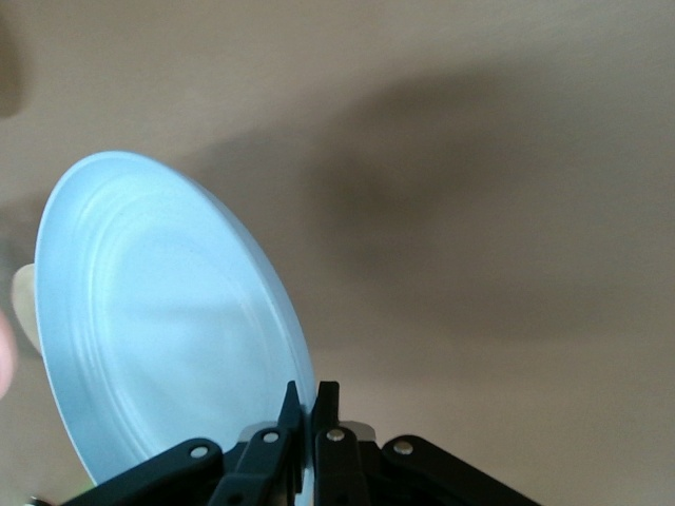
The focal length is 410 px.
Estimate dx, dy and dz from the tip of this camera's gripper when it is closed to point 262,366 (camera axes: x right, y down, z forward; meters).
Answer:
(-0.025, -0.009, 0.022)

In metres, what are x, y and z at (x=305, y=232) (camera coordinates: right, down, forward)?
(-0.029, -0.019, 0.343)

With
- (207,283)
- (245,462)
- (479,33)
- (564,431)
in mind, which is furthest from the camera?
(564,431)

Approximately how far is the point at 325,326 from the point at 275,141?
17.1cm

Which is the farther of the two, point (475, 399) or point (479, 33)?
point (475, 399)

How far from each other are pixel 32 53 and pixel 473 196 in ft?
1.313

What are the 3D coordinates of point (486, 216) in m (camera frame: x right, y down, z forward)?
(0.102, -0.026, 0.283)

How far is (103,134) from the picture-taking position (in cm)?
37.3

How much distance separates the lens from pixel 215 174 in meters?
0.350

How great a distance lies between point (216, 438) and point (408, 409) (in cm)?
22.9

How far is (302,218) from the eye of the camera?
338 mm

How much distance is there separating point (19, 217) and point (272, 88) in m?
0.374

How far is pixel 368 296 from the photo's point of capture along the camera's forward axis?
349 mm

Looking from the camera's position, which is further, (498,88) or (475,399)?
(475,399)

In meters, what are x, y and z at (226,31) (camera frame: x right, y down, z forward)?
(-0.082, -0.161, 0.291)

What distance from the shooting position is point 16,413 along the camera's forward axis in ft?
2.151

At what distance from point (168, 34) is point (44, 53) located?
138mm

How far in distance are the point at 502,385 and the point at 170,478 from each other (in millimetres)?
304

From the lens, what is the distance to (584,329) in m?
0.293

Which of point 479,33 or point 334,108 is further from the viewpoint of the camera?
point 334,108

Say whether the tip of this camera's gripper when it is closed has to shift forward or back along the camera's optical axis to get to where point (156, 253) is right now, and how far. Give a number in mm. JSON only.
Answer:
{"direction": "forward", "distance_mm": 31}

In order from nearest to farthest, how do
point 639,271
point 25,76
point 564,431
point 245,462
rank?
point 245,462, point 639,271, point 564,431, point 25,76

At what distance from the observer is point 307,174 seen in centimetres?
31.9

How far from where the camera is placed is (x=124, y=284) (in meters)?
0.211

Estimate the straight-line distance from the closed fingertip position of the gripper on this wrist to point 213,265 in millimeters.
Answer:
73

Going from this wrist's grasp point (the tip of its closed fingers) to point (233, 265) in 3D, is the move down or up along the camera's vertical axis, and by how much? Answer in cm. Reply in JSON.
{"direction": "up", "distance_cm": 5.5}

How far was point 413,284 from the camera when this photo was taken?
0.327 m
